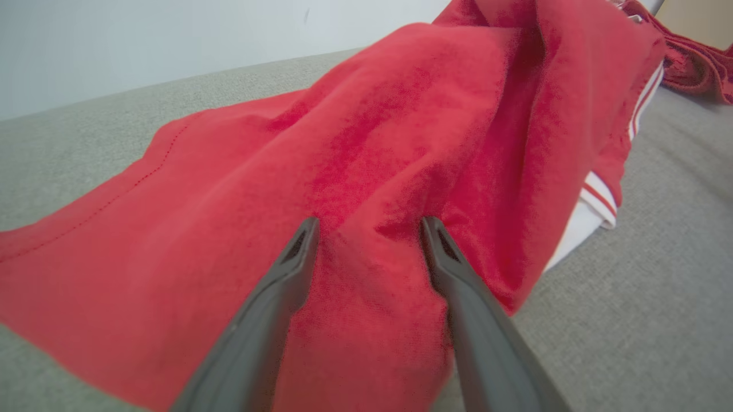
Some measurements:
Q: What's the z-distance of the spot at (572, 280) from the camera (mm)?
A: 118 millimeters
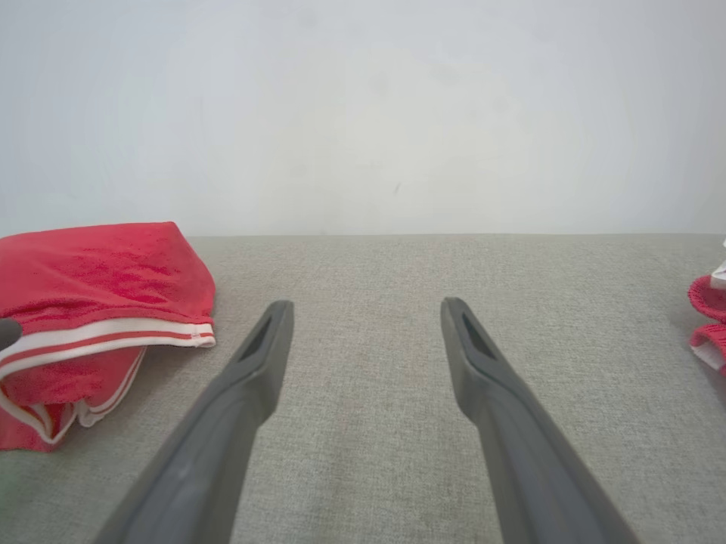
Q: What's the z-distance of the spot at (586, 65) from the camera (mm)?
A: 389 millimeters
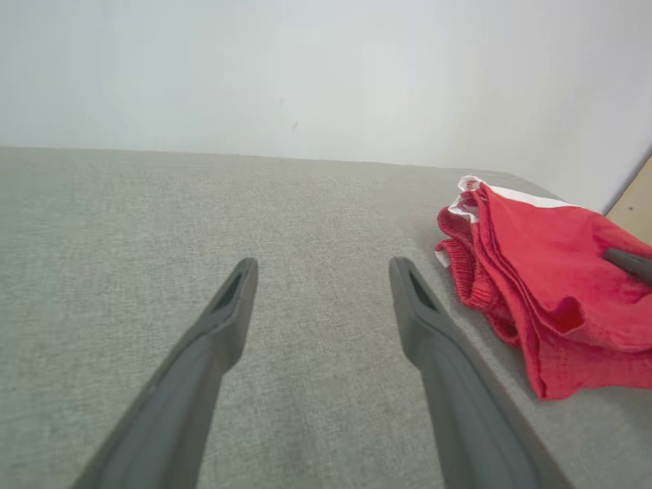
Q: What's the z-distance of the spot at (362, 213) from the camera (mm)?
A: 309 millimeters
